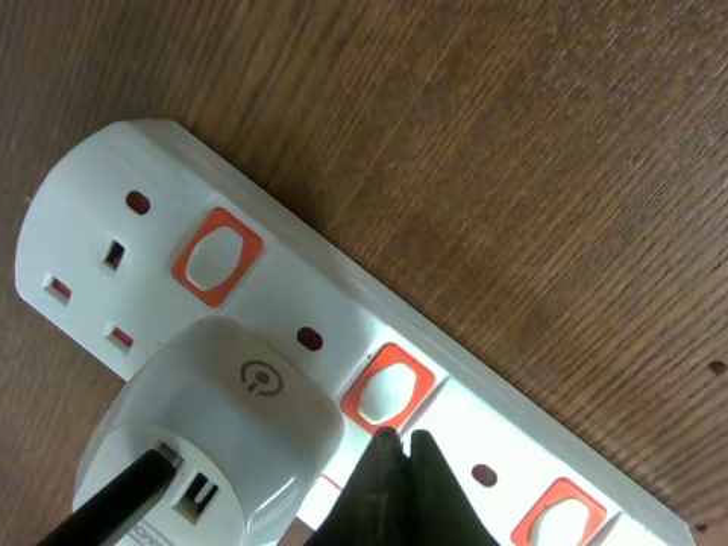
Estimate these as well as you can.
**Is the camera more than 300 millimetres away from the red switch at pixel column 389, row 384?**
no

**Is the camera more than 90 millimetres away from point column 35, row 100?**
yes

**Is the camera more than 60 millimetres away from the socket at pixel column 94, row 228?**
yes

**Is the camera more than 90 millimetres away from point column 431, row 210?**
yes

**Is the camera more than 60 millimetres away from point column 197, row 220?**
yes

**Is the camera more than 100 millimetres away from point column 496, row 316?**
yes

